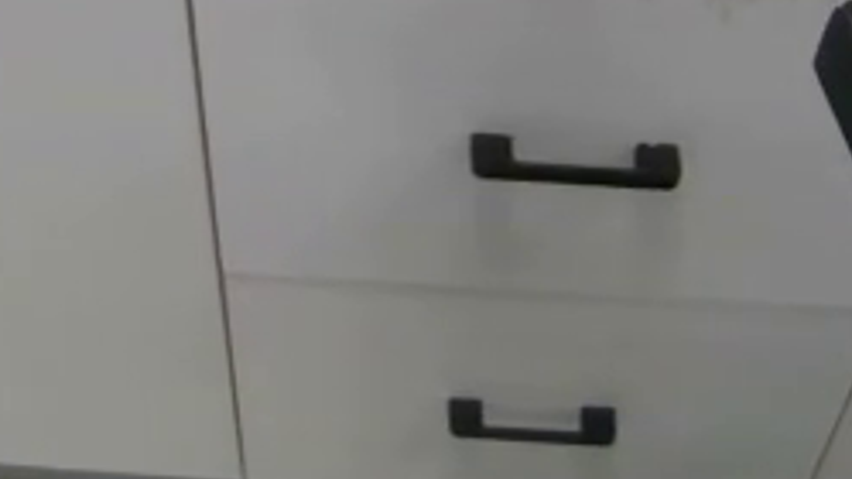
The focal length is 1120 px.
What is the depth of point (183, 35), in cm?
52.9
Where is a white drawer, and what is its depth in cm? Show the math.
Position in the image: (716, 378)
Opposite edges: (242, 383), (837, 415)
Span in pixels = sqrt((837 - 242)**2 + (415 - 383)**2) = 596 px
Real span ~ 36.0 cm
Depth = focal length * real span / span in pixels = 1120 * 36.0 / 596 = 67.7 cm
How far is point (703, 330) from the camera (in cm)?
63.2
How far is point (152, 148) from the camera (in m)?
0.57
